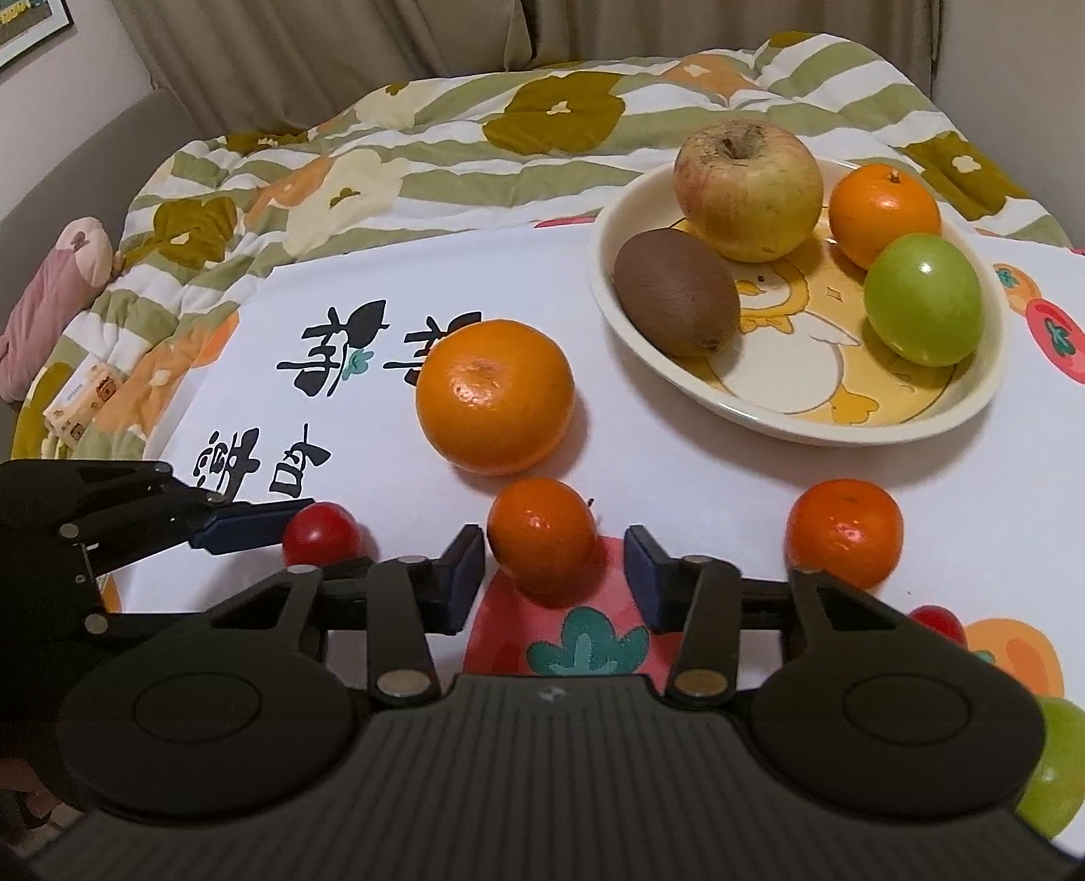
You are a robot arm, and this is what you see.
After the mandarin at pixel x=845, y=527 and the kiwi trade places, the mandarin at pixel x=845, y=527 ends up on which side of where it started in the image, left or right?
left
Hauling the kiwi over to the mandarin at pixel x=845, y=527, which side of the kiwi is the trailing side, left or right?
left
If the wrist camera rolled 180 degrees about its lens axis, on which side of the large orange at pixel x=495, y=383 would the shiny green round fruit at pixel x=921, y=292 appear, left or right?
left
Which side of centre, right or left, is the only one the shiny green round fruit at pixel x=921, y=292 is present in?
right
